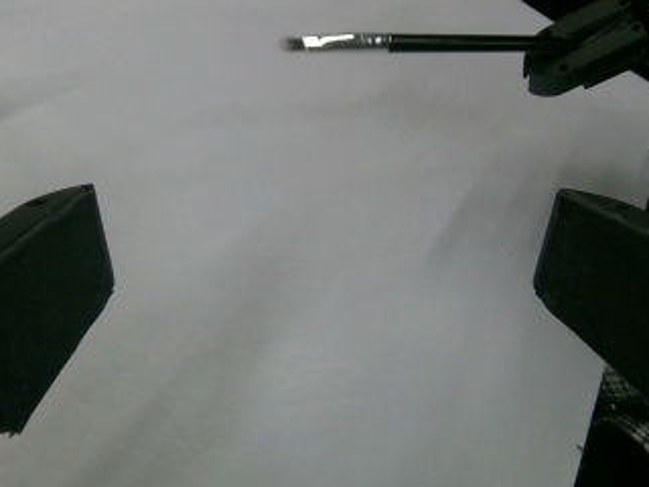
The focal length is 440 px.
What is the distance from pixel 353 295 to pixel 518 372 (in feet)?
0.283

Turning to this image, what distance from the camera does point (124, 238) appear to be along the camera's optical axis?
0.582ft

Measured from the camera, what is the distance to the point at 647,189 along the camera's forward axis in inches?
13.70

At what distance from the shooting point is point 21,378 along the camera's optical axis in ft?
0.202

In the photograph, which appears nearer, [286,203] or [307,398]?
[307,398]

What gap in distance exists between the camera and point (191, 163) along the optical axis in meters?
0.210

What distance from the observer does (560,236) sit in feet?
0.283

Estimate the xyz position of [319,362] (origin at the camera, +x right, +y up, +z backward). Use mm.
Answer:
(-2, -48, -179)

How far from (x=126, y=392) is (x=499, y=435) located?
0.151 meters

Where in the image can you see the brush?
(396, 41)

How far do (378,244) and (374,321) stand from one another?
1.67 inches

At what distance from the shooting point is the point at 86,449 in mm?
135

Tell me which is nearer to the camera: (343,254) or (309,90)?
(343,254)

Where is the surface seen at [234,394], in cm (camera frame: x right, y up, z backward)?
(-3.3, -5.6, -16.0)

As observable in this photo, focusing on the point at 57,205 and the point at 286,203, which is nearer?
the point at 57,205

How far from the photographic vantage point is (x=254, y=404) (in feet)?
0.528

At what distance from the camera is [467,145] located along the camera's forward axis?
295 mm

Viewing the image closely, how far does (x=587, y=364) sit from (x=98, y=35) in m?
0.312
